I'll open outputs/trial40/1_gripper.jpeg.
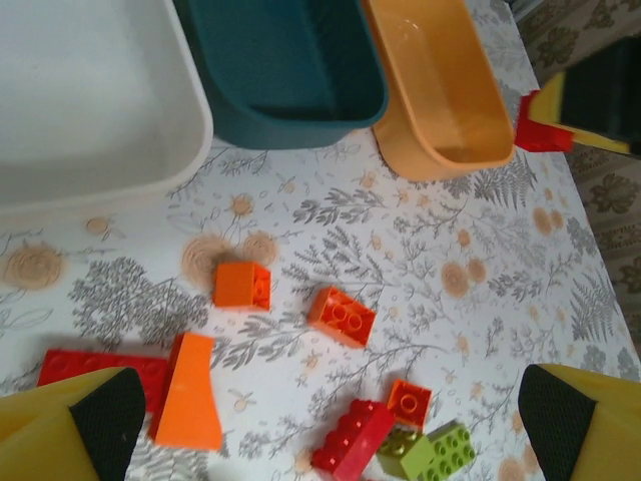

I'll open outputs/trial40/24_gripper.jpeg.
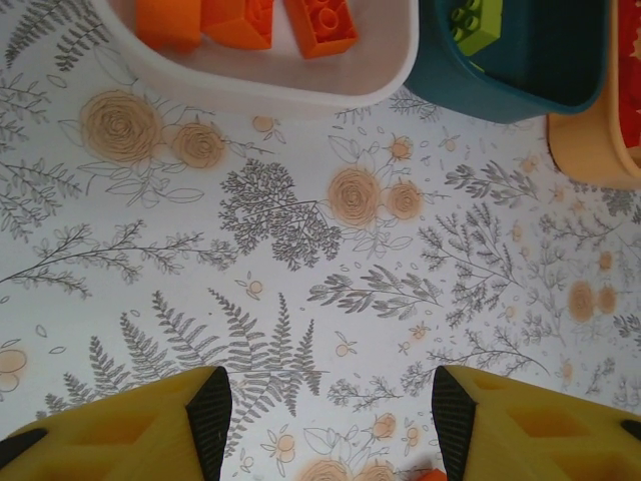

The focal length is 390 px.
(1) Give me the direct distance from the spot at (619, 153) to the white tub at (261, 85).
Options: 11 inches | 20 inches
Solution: 11 inches
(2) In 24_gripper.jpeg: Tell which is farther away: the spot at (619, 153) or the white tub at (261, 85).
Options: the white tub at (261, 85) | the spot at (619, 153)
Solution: the spot at (619, 153)
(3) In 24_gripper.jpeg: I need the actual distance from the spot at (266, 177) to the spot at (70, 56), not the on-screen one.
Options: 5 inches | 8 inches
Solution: 5 inches
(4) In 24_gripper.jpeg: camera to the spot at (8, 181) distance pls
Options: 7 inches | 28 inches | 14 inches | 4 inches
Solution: 7 inches
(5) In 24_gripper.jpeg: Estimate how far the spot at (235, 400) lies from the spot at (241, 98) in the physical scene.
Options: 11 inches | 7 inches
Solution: 7 inches
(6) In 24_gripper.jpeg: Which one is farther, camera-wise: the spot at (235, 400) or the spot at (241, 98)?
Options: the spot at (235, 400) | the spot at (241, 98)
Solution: the spot at (235, 400)
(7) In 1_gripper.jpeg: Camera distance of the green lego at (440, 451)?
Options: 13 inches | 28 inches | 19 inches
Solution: 13 inches
